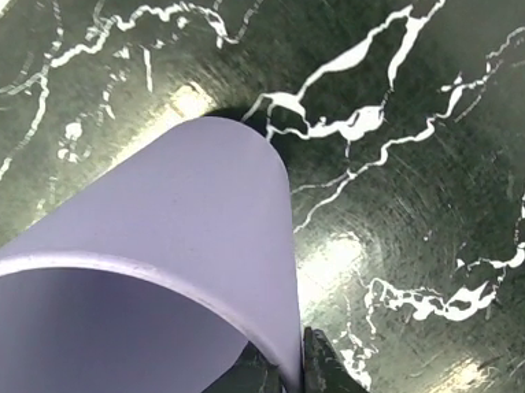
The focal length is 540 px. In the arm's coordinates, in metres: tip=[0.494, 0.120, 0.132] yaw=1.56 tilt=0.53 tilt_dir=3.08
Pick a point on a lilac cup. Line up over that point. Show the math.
Lilac cup: pixel (133, 293)
Where the gripper would land: (293, 225)
Offset right in the picture: about -0.058 m
Offset up in the picture: about -0.006 m
Picture right, in the arm's axes = (cos(yaw), sin(yaw)) = (cos(1.56), sin(1.56)) = (0.011, 1.000)
Picture up, in the arm's axes = (-sin(yaw), cos(yaw)) = (-1.000, 0.011)
Move = offset right * picture right + offset up * picture up = -0.058 * (0.011, 1.000) + (-0.006) * (-1.000, 0.011) = (0.005, -0.058) m
Goal = tip + move = (0.494, 0.120) + (0.005, -0.058) = (0.499, 0.062) m
Distance to move = sqrt(0.005^2 + (-0.058)^2) = 0.058 m
Lined up before the move (within 0.02 m)? 0.058 >= 0.02, so no
